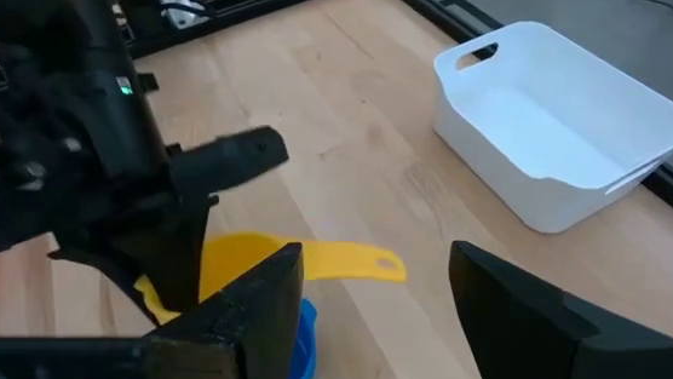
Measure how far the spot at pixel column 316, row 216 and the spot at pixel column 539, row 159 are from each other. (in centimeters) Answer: Estimated: 23.4 cm.
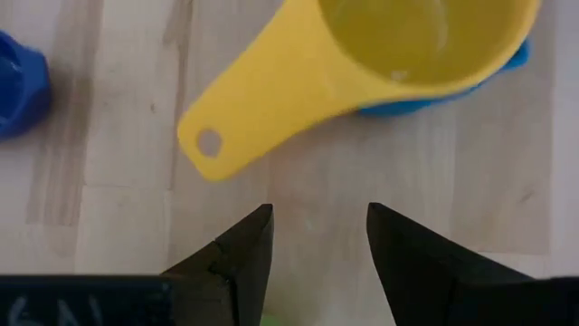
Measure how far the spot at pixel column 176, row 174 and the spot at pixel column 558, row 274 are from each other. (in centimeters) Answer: Estimated: 19.2 cm.
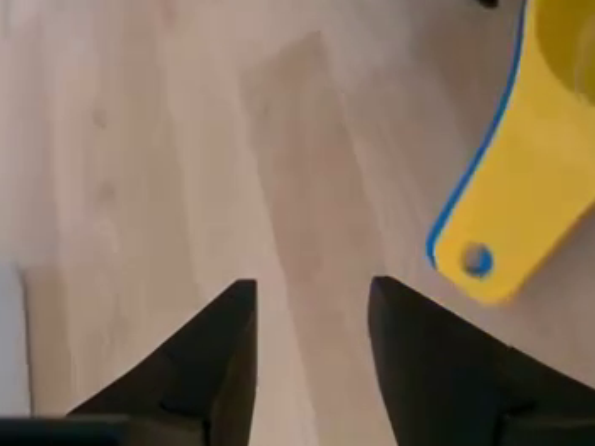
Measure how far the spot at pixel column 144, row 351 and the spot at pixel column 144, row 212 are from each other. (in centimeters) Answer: Estimated: 7.4 cm.
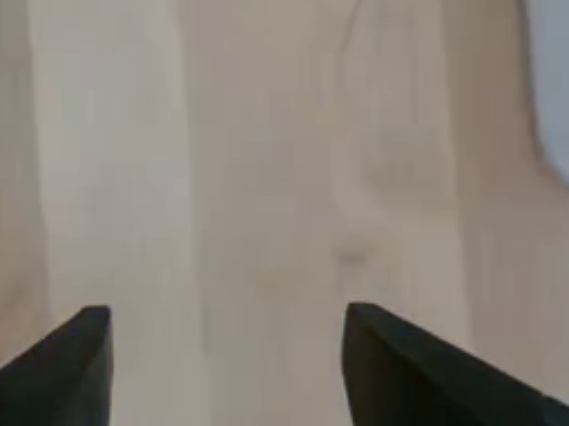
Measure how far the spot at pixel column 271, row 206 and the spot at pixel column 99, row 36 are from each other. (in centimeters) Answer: Estimated: 7.4 cm.
